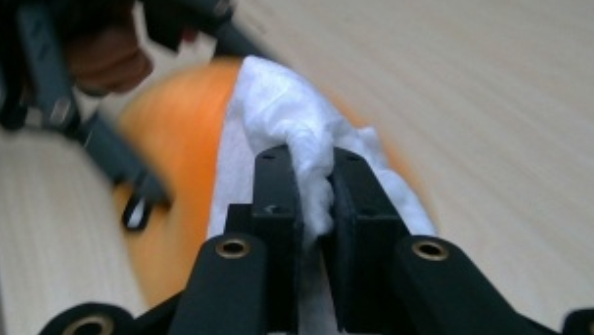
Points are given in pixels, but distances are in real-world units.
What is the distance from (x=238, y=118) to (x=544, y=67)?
342mm

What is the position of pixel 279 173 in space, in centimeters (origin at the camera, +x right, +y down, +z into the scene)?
(-0.4, 0.1, 8.6)

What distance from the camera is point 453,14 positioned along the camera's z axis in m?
0.426

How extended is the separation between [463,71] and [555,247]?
16.7 cm

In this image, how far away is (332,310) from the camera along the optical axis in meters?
0.091

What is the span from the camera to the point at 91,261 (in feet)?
0.797

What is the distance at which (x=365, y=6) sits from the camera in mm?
439

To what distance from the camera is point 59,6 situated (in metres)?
0.156

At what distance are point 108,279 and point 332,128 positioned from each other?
0.616 ft

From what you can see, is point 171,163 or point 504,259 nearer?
point 171,163

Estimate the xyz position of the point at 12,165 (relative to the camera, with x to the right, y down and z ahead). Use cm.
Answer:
(-20.6, -0.1, 29.2)

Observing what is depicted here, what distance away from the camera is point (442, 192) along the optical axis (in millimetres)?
279

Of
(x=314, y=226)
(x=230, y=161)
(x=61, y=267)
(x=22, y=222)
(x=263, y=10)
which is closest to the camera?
(x=314, y=226)

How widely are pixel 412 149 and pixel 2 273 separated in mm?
270

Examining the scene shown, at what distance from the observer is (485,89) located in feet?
1.142

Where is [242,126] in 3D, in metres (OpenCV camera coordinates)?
(-0.015, -0.011, 0.112)

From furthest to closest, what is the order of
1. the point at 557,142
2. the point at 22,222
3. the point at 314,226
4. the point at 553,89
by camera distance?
the point at 553,89
the point at 557,142
the point at 22,222
the point at 314,226

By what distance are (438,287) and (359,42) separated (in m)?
0.362

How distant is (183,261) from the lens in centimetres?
11.1

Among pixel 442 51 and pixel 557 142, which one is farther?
pixel 442 51

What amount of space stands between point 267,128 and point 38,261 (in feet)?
0.691

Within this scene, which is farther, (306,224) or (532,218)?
(532,218)

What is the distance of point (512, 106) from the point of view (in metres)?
0.334
